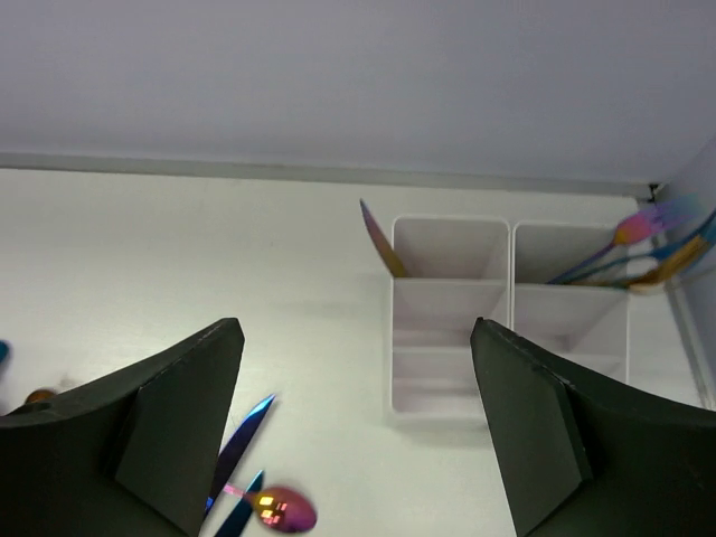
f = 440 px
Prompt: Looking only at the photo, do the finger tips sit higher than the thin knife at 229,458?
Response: Yes.

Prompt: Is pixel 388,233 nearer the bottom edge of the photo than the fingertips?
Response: No.

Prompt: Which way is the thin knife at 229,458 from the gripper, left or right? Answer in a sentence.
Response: The thin knife at 229,458 is positioned to the gripper's left.

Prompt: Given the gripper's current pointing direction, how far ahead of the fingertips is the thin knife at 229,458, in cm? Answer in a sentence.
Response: The approach-axis offset between the TCP and the thin knife at 229,458 is 4.3 centimetres.

